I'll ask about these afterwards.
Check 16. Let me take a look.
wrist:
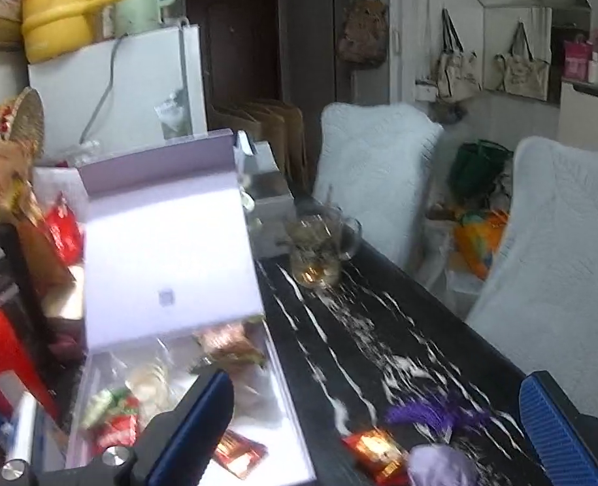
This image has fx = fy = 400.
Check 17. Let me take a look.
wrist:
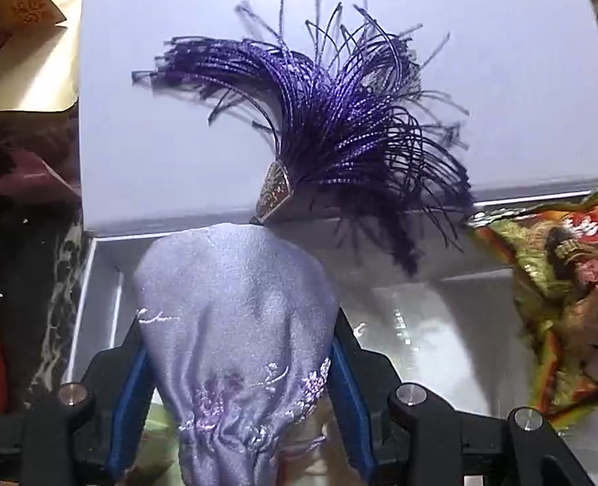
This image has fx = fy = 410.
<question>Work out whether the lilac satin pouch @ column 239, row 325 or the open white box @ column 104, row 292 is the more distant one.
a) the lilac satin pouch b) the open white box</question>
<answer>b)</answer>
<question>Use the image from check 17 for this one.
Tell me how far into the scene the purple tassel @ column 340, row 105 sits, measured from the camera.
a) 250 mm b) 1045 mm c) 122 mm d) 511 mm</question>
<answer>c)</answer>
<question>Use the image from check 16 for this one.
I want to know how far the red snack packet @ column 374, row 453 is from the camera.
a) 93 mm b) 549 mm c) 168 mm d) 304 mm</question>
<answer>d)</answer>
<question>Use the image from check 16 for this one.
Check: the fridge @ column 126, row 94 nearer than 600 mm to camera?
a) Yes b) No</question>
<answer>b)</answer>
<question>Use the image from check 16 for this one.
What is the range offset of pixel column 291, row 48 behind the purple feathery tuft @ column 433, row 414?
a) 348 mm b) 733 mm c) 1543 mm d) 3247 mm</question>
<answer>d)</answer>
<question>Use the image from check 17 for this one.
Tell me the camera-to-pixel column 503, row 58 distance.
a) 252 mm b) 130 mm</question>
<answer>b)</answer>
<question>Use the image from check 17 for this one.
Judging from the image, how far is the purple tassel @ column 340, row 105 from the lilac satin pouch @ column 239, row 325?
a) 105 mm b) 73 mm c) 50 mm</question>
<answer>b)</answer>
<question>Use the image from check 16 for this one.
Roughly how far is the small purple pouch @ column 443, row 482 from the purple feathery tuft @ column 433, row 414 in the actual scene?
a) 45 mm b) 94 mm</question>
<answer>b)</answer>
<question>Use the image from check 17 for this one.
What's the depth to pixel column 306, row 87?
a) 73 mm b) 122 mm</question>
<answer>b)</answer>
